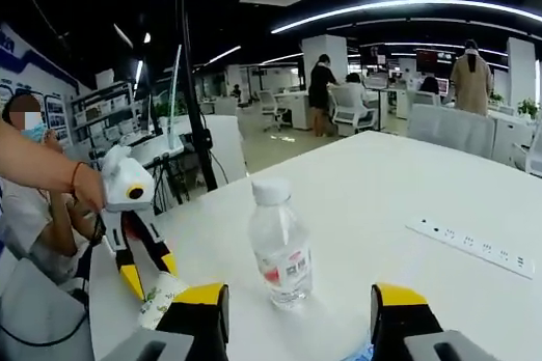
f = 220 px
Q: Planning a pinch grasp: is the bottle located at (277, 231) narrower than the 10 centimetres finger gap?
A: Yes
Q: Depth to the bottle located at (277, 231), please. No need to be exact.
A: Around 20 centimetres
Q: Depth reading at the white power strip located at (462, 241)? No need to be exact.
A: Around 31 centimetres
